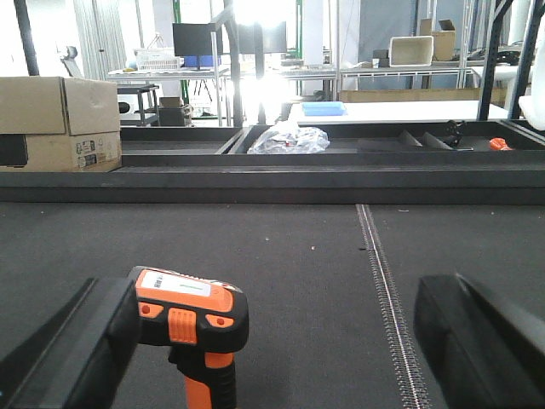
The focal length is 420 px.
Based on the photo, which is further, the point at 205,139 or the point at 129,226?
the point at 205,139

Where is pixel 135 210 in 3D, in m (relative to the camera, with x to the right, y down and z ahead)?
(-0.311, 0.044, 0.967)

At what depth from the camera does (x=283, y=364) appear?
19.73 inches

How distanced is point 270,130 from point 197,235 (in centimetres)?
99.7

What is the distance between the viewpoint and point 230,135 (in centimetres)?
192.4

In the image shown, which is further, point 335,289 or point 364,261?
point 364,261

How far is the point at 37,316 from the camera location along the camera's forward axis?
0.608 meters

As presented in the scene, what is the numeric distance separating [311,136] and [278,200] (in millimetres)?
746

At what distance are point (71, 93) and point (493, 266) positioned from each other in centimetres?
95.3

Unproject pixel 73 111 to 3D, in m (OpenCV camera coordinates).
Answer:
(-0.474, -0.192, 1.015)

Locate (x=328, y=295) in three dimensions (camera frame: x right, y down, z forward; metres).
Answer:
(0.083, 0.154, 0.629)

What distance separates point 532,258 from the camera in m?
0.705

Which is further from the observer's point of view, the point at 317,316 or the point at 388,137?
the point at 388,137

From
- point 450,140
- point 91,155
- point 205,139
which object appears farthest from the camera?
point 205,139

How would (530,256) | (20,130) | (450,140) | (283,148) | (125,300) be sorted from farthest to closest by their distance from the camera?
(450,140) → (283,148) → (20,130) → (530,256) → (125,300)

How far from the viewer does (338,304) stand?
60.6cm

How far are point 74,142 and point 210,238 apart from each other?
1.504ft

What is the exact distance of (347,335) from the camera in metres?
0.545

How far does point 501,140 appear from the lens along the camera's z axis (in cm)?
165.5

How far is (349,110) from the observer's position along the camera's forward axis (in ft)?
7.826

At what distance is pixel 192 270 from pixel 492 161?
2.899ft

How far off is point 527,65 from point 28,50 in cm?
221.1

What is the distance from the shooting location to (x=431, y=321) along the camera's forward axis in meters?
0.100
